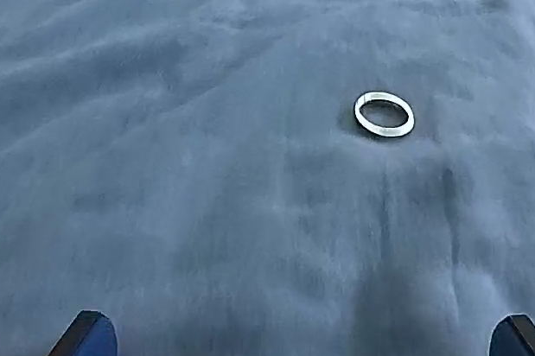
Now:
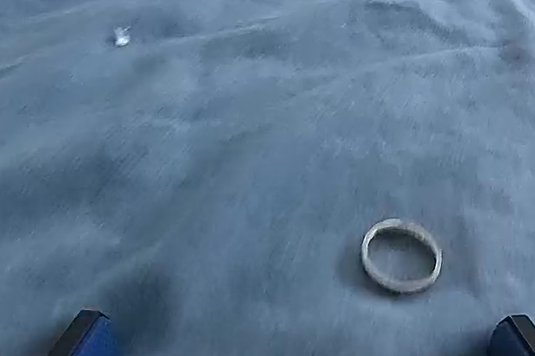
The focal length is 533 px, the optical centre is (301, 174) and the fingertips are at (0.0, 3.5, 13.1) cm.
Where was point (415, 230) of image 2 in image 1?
[396, 101]
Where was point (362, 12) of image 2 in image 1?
out of view
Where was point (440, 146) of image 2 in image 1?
[420, 54]
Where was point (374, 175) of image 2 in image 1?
[368, 66]
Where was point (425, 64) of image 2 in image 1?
[417, 3]
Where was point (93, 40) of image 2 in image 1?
out of view
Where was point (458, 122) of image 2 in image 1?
[438, 41]
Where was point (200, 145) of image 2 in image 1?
[244, 43]
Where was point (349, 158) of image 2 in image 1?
[350, 54]
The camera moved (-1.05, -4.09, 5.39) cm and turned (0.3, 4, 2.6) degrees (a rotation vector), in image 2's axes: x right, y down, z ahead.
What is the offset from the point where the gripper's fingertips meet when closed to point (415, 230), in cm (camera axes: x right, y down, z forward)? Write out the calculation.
Match in image 1: (396, 101)
Lens distortion: small
With the camera's turn undone = (396, 101) rotated by (-0.3, -4, -2.6) degrees = (355, 101)
Shift in y = 101 - 230 = -129 px
Pixels from centre = 101 - 174 = -73 px
Depth = (focal length * move down - pixels from centre * move ahead) / shift = (533 * (-4.09) - (-73) * 5.39) / (-129) = (-2179.97 - (-393.47)) / (-129) = -1786.5 / (-129) = 13.8 cm
Right of the camera = (x - centre x) * depth / focal length = (415 - 301) * 13.8 / 533 = 3.0 cm
Down from the camera = (y - centre y) * depth / focal length = (230 - 174) * 13.8 / 533 = 1.4 cm
From the fingertips = (right, down, depth) - fingertips = (3.0, 1.4, 13.8) - (0.0, 3.5, 13.1) = (3.0, -2.1, 0.7) cm
If I closed now, would that point be between the fingertips? maybe
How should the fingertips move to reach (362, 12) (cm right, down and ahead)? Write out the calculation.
Match in image 1: out of view, so can't triangulate
Depth ~ 19.8 cm
Right of the camera ~ 2.4 cm
Down from the camera ~ -6.2 cm
From the fingertips = (right, down, depth) - fingertips = (2.4, -6.2, 19.8) - (0.0, 3.5, 13.1) = (2.4, -9.7, 6.7) cm
If I closed now, would that point be between the fingertips? no
